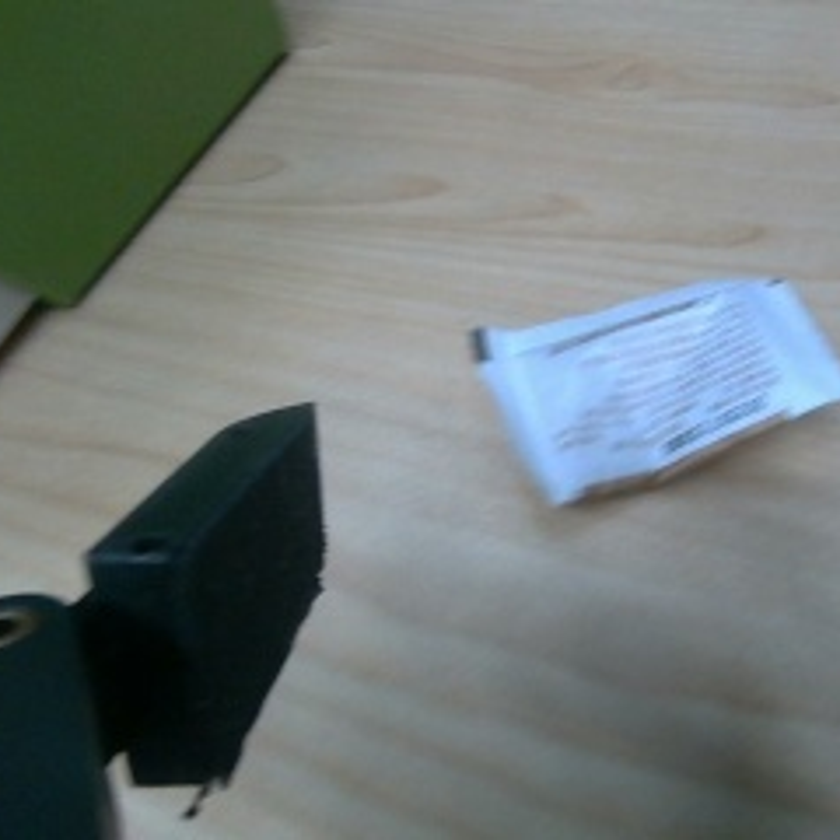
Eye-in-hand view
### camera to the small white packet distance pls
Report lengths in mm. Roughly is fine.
151 mm.

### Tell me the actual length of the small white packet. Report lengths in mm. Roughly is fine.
65 mm.

